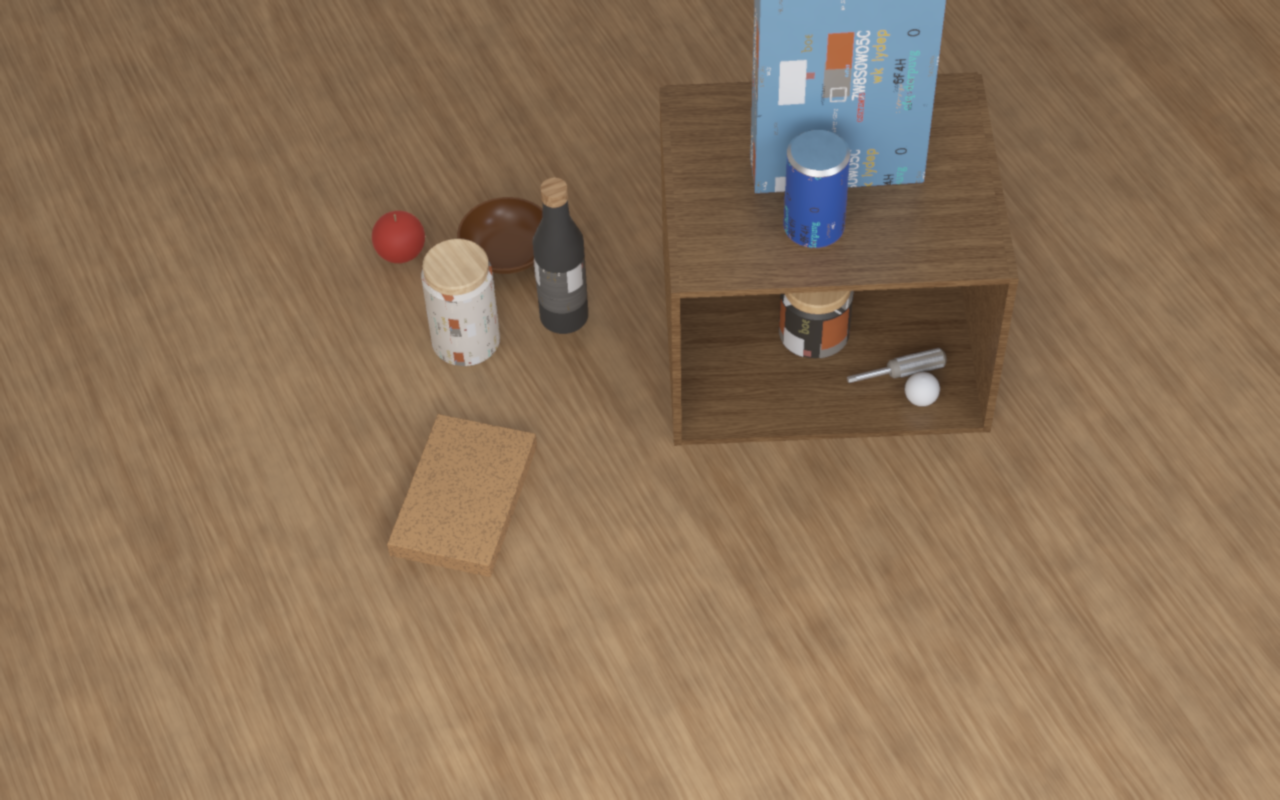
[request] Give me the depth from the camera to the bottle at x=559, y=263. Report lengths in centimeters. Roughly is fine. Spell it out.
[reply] two hundred fifty-four centimetres
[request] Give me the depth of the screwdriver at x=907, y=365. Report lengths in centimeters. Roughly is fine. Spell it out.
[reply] two hundred fifty-seven centimetres
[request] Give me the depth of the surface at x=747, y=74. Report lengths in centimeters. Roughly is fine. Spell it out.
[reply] two hundred ninety centimetres
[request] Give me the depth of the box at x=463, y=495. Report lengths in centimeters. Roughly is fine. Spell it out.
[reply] two hundred forty-eight centimetres
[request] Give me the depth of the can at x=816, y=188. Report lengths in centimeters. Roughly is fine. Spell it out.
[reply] two hundred twenty-seven centimetres
